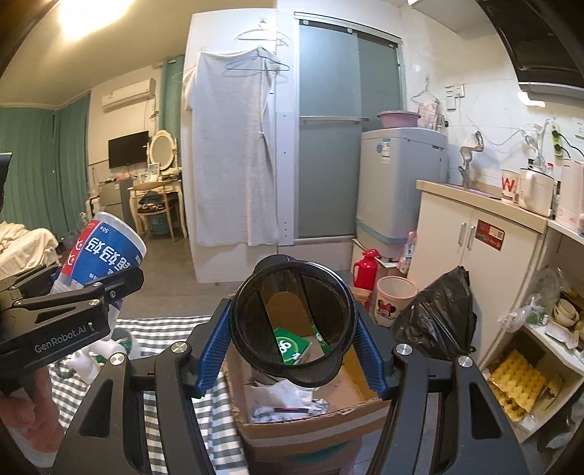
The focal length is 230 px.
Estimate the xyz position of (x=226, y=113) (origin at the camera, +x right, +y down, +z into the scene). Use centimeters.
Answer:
(-39.5, -79.4, 115.8)

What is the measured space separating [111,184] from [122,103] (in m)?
1.23

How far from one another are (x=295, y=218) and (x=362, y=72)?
125.2 centimetres

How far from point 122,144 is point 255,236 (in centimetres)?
263.6

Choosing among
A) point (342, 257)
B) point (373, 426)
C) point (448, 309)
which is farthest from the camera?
point (342, 257)

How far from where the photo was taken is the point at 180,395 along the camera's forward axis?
0.05 m

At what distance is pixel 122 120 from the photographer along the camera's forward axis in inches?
85.02

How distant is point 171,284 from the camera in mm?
1533

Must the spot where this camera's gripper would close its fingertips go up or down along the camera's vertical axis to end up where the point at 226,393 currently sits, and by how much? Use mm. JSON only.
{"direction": "down", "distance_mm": 163}

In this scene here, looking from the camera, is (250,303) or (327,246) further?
(327,246)

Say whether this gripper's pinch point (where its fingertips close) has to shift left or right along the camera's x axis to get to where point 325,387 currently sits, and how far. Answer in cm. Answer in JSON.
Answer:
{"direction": "right", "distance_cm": 6.3}

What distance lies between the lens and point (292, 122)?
1.32 metres

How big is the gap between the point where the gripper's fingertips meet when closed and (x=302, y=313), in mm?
349

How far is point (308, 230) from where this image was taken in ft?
5.33

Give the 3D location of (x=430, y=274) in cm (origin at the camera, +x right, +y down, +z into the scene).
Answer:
(70.2, 15.1, 98.4)

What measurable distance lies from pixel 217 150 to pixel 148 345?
1.20 metres

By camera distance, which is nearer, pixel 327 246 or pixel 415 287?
pixel 415 287

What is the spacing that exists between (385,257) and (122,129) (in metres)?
3.56

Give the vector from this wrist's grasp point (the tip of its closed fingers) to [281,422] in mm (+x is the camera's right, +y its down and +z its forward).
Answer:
(-11, 146, 50)

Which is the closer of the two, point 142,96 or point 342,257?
point 342,257

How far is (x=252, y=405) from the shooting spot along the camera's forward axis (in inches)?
10.78

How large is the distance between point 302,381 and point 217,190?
1367mm

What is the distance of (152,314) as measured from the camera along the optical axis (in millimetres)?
1180

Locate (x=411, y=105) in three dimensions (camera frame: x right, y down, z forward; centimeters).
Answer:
(95.5, -111.4, 135.7)

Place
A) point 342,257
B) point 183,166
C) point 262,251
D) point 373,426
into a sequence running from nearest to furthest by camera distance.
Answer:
point 373,426 < point 183,166 < point 262,251 < point 342,257

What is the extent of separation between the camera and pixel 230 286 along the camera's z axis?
5.029 ft

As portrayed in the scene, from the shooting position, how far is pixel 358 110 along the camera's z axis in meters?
1.36
